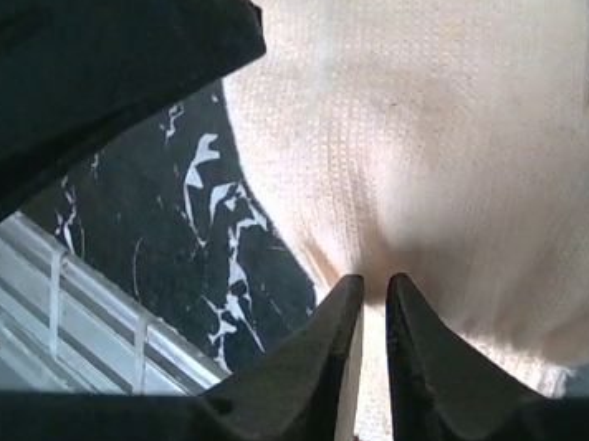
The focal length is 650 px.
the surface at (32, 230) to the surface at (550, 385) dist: 213mm
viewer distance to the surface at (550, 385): 144mm
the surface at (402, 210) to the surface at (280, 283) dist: 66mm
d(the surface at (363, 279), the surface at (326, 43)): 54mm
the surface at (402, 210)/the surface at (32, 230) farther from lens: The surface at (32, 230)
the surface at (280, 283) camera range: 197mm
